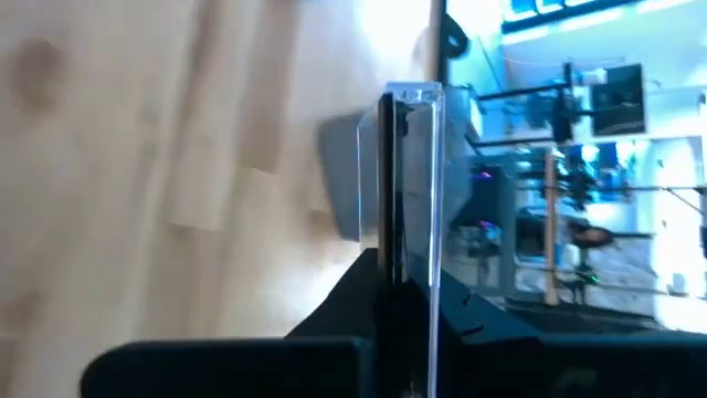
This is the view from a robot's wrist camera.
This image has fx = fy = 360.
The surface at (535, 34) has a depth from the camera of 359.0 centimeters.
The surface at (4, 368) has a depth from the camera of 14.7 centimeters.
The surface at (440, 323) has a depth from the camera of 6.4 centimeters.
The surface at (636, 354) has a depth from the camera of 3.5 centimeters.
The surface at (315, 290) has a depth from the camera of 32.7 centimeters.
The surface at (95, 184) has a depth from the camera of 17.7 centimeters.
